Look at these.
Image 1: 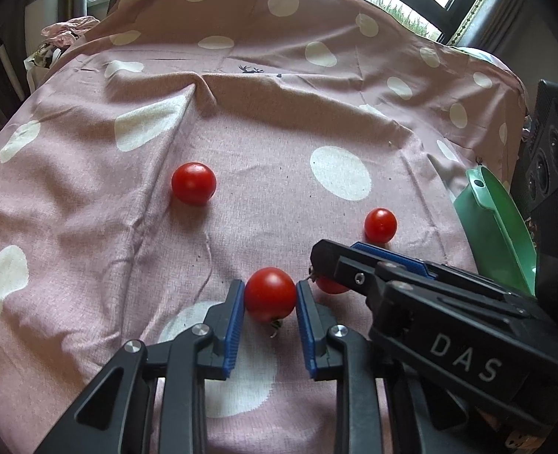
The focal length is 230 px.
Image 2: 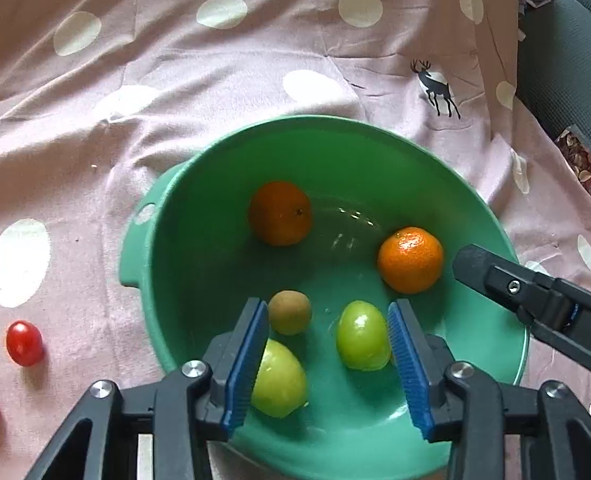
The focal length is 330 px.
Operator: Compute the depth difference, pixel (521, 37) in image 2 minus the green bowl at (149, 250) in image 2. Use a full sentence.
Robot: The depth gap between the green bowl at (149, 250) in image 2 and the farther pixel (521, 37) in image 2 is 29.5 cm.
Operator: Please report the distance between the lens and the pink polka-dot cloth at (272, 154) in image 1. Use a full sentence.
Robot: By my estimate, the pink polka-dot cloth at (272, 154) in image 1 is 19.4 cm from the camera.
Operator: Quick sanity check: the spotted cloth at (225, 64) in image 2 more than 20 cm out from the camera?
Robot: yes
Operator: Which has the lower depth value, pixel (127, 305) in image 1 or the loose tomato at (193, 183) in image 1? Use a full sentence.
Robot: Between pixel (127, 305) in image 1 and the loose tomato at (193, 183) in image 1, the one more in the foreground is pixel (127, 305) in image 1.
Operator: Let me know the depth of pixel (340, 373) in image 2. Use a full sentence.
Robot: Measured from the camera, pixel (340, 373) in image 2 is 18.9 cm away.
